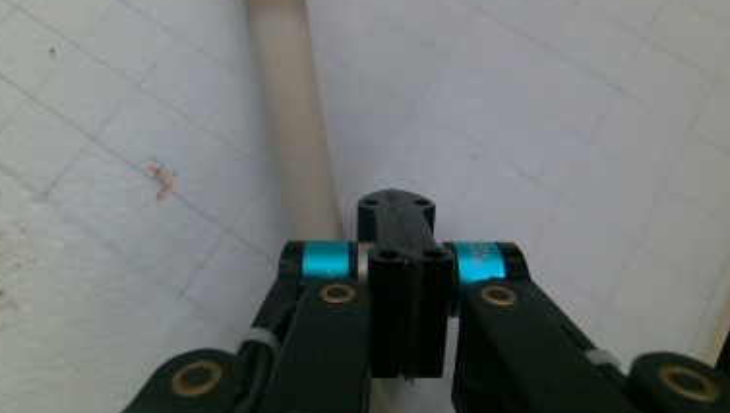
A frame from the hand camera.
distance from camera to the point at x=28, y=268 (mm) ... 107
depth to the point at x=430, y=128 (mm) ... 123
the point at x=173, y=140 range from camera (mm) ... 118
